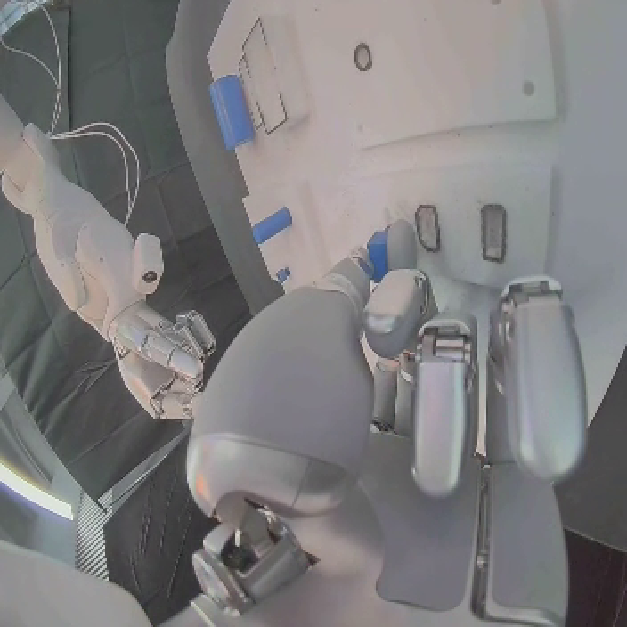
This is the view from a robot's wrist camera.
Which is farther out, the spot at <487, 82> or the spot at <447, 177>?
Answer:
The spot at <447, 177>
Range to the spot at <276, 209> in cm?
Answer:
26.8 centimeters
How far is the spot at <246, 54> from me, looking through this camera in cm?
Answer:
16.9 centimeters
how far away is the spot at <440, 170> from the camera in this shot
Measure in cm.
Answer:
10.6 centimeters
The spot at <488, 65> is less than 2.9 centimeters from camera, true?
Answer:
No
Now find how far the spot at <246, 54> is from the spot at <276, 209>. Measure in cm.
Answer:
13.6 centimeters
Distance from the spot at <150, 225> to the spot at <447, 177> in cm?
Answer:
118.2 centimeters
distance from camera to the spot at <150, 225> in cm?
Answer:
93.7 centimeters
